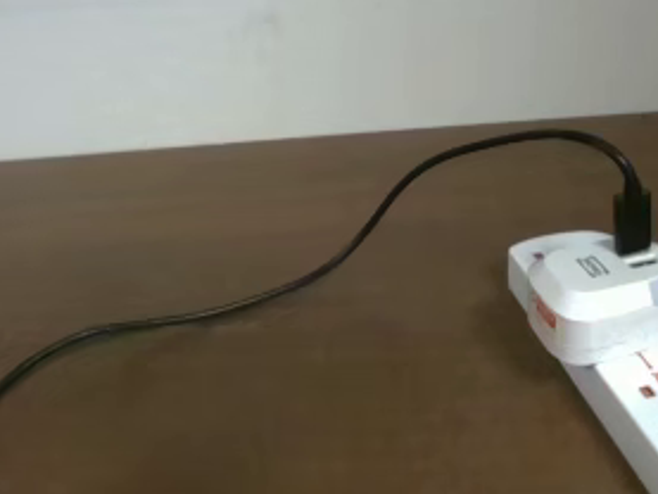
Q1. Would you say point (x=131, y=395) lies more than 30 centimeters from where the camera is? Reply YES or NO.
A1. YES

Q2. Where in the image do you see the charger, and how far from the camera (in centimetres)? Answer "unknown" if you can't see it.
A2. (x=587, y=279), 32.0 centimeters

